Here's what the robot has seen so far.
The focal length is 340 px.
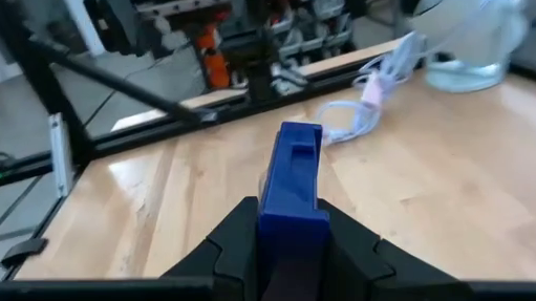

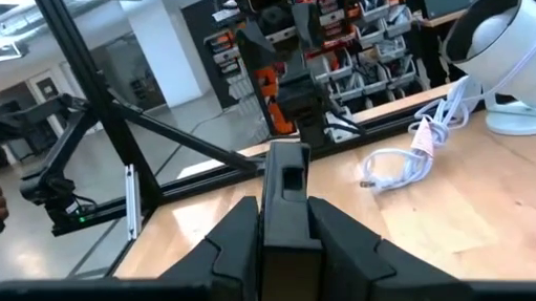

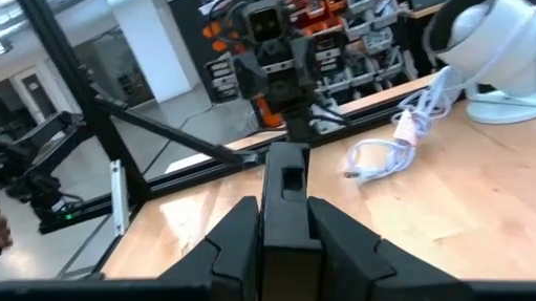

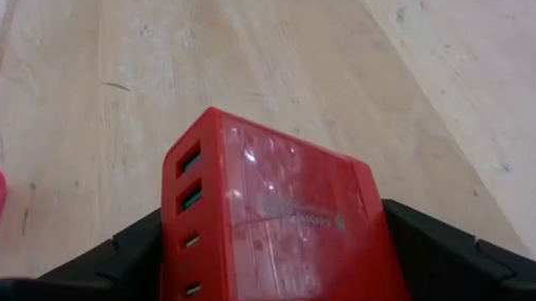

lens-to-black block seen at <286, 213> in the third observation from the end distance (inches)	3.6
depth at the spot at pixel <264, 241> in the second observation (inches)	3.1
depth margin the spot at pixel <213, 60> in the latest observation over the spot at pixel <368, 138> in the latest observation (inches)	0.9
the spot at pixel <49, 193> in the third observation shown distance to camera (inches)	27.7
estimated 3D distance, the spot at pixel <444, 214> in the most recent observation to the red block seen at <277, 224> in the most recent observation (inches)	2.8
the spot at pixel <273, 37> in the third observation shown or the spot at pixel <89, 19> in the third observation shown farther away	spot at pixel <89, 19> in the third observation shown
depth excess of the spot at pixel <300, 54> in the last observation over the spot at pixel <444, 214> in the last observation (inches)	1.5
